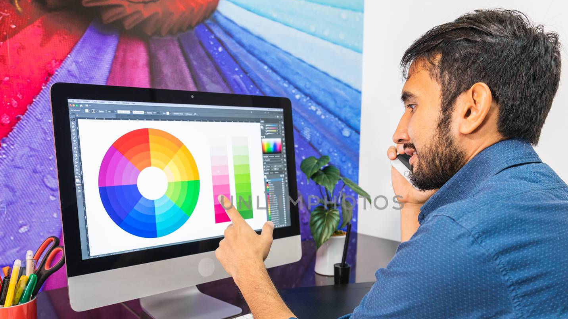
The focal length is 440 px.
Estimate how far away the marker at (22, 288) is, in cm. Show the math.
Edge pixels: (21, 275), (20, 303)
True span across the view ≈ 5.1 cm
Span in pixels = √((21 - 20)² + (303 - 275)²) = 28 px
Depth = focal length × true span / span in pixels = 440 × 5.1 / 28 = 80.1 cm
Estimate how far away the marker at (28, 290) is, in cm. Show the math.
Edge pixels: (34, 273), (22, 303)
True span across the view ≈ 5.8 cm
Span in pixels = √((34 - 22)² + (303 - 273)²) = 32 px
Depth = focal length × true span / span in pixels = 440 × 5.8 / 32 = 79.8 cm
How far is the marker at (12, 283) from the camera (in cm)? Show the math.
Edge pixels: (18, 259), (8, 307)
True span across the view ≈ 8.6 cm
Span in pixels = √((18 - 8)² + (307 - 259)²) = 49 px
Depth = focal length × true span / span in pixels = 440 × 8.6 / 49 = 77.2 cm
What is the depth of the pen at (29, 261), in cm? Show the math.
Edge pixels: (30, 250), (29, 275)
True span across the view ≈ 4.7 cm
Span in pixels = √((30 - 29)² + (275 - 250)²) = 25 px
Depth = focal length × true span / span in pixels = 440 × 4.7 / 25 = 82.7 cm
